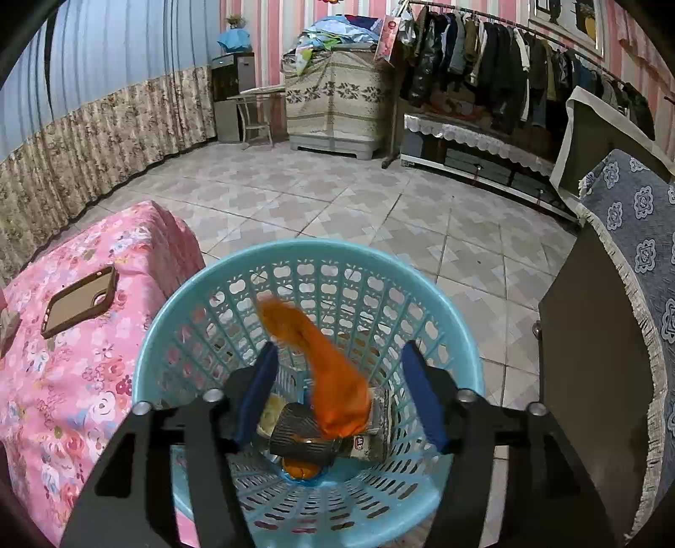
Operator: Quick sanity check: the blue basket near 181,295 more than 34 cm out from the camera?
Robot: No.
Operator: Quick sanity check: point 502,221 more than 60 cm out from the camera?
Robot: Yes.
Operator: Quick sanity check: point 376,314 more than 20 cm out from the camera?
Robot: Yes.
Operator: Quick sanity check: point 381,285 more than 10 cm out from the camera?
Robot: Yes.
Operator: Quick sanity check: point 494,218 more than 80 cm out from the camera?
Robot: Yes.
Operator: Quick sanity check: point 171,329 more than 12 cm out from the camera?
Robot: Yes.
